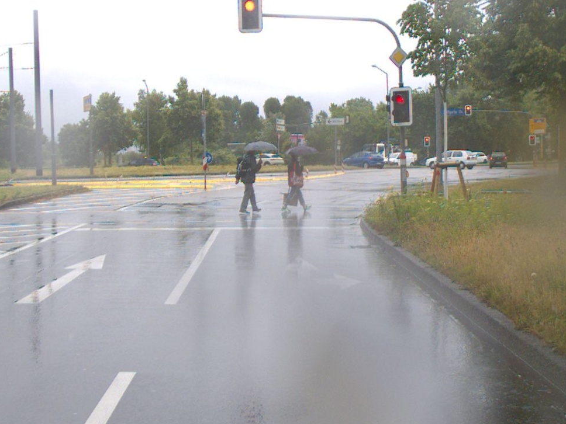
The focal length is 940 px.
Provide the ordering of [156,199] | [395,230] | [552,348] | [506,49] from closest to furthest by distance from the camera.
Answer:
1. [552,348]
2. [395,230]
3. [156,199]
4. [506,49]

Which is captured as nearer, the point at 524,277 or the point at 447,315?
the point at 524,277

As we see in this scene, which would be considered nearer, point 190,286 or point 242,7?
point 190,286

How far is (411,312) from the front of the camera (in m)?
25.0

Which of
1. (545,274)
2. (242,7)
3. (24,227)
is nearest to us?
(545,274)

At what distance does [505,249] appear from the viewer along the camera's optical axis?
1197cm

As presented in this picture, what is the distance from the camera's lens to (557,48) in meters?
32.7

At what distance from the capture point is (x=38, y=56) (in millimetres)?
51178

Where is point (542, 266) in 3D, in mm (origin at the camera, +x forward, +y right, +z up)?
(10197, 2814, -560)

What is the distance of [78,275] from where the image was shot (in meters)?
12.5

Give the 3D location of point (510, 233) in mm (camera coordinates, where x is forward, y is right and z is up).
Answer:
(13755, 3338, -300)

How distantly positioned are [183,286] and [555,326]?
506 cm

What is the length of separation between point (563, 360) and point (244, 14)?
19.8 m

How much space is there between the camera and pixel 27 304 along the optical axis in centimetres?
1002

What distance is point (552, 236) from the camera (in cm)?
1285

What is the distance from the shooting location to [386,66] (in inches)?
1000

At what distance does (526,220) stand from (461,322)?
21.2 ft

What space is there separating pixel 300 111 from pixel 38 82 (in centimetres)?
1824

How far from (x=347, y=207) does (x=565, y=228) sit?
4872 centimetres

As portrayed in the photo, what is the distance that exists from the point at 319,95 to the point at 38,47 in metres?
19.2

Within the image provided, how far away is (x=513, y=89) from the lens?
37.3 metres

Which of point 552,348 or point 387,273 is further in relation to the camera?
point 387,273

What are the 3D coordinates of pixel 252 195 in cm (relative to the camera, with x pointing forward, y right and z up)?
(2460, -78, 41)
